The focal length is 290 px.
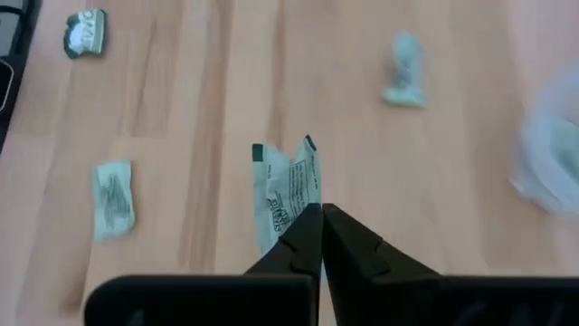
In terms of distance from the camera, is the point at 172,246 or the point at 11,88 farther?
the point at 11,88

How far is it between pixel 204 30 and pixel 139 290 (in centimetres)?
26.5

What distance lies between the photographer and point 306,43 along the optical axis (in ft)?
0.799

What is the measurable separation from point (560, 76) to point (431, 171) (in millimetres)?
127

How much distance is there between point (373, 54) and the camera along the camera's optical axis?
23.6 centimetres

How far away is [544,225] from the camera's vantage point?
0.636ft

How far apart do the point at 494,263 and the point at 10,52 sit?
43.0 cm

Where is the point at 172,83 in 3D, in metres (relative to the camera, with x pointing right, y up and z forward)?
(-0.101, 0.068, 0.243)

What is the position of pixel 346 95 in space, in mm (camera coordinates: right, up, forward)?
(42, 55, 228)

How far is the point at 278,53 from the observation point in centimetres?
24.3

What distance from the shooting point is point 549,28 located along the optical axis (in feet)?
0.759

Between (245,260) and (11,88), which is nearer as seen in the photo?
(245,260)

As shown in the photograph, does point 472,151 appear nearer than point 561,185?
No

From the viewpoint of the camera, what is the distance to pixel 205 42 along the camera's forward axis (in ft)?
0.824

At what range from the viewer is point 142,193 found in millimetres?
219

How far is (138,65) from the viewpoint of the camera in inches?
9.86

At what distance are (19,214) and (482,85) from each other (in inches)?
14.62
